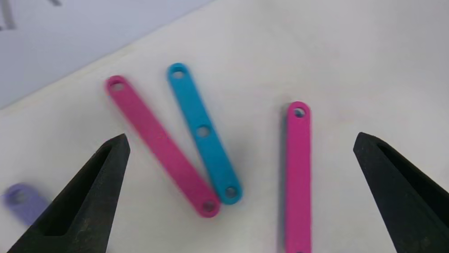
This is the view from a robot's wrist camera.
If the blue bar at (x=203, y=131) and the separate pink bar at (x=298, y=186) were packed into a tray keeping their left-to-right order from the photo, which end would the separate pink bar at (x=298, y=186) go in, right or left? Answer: Right.
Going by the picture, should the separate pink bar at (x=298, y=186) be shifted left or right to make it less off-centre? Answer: Left.
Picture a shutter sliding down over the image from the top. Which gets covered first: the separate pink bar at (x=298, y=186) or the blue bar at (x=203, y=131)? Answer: The blue bar.
